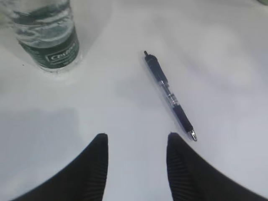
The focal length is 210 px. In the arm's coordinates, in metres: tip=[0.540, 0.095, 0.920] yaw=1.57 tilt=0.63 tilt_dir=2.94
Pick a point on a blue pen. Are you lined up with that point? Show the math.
Blue pen: at (169, 95)
Where the gripper would land if lowered straight down: (119, 146)
Error right in the picture ~ 0.069 m
Error up in the picture ~ 0.070 m
Picture right, in the arm's axes = (cos(yaw), sin(yaw)) = (cos(1.57), sin(1.57)) = (0.001, 1.000)
Picture up, in the arm's axes = (-sin(yaw), cos(yaw)) = (-1.000, 0.001)
Move = error right * picture right + error up * picture up = 0.069 * (0.001, 1.000) + 0.070 * (-1.000, 0.001) = (-0.070, 0.069) m
Target = tip + move = (0.540, 0.095) + (-0.070, 0.069) = (0.470, 0.164) m
Distance to move = sqrt((-0.070)**2 + 0.069**2) = 0.098 m
Lined up (within 0.02 m)? 0.098 >= 0.02, so no
